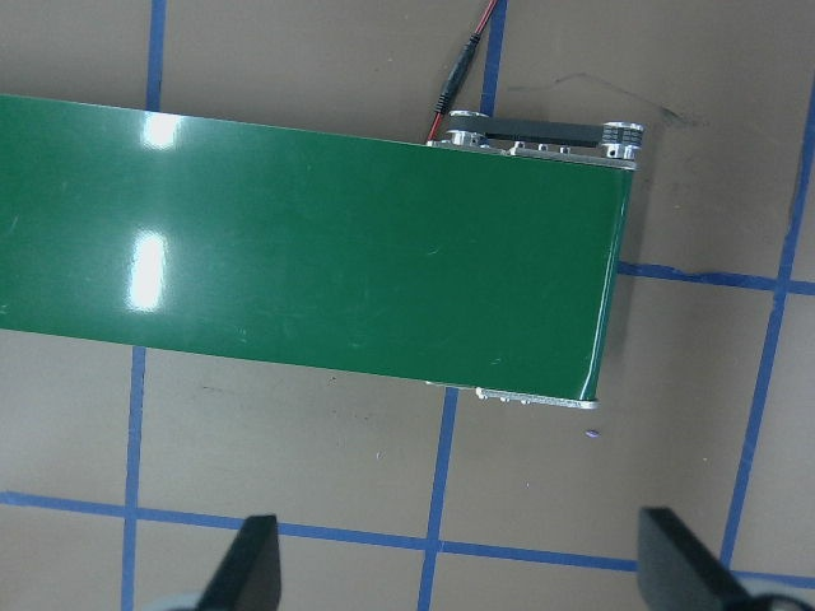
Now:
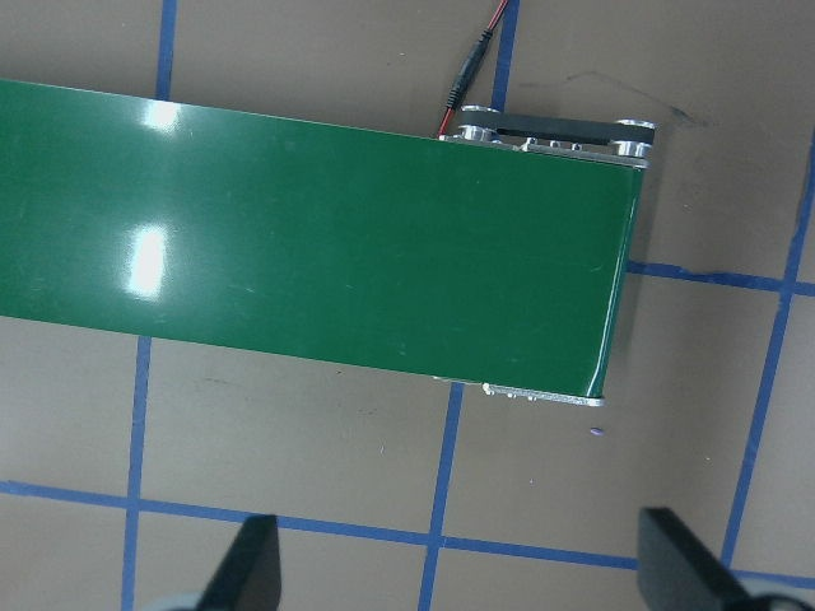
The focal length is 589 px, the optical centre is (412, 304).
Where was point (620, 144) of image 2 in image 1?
[609, 146]
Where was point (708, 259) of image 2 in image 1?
[701, 259]
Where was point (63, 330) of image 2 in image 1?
[58, 341]
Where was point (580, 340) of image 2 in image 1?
[572, 343]
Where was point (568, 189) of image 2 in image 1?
[557, 192]
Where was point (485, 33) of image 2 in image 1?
[473, 37]
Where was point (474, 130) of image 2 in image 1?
[463, 135]
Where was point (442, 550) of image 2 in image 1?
[440, 555]
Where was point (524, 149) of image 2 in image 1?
[512, 153]
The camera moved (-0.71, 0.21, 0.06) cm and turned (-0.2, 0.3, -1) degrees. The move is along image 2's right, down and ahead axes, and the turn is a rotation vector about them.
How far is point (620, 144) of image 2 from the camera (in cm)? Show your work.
Match in image 1: (609, 146)
Lens distortion: small
Without the rotation = (609, 146) rotated by (0.2, -0.3, 1) degrees = (608, 148)
Shift in x = 608 − 620 = -12 px
Pixels from centre = 608 − 412 = 196 px
Depth = (focal length × move right − pixels from centre × move ahead) / shift = (589 × (-0.71) − 196 × 0.06) / (-12) = (-418.19 − 11.76) / (-12) = -429.95 / (-12) = 35.8 cm
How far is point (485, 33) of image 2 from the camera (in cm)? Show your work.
Match in image 1: (473, 37)
Lens distortion: small
Without the rotation = (473, 37) rotated by (0.2, -0.3, 1) degrees = (475, 36)
Shift in x = 475 − 485 = -10 px
Pixels from centre = 475 − 412 = 63 px
Depth = (focal length × move right − pixels from centre × move ahead) / shift = (589 × (-0.71) − 63 × 0.06) / (-10) = (-418.19 − 3.78) / (-10) = -421.97 / (-10) = 42.2 cm
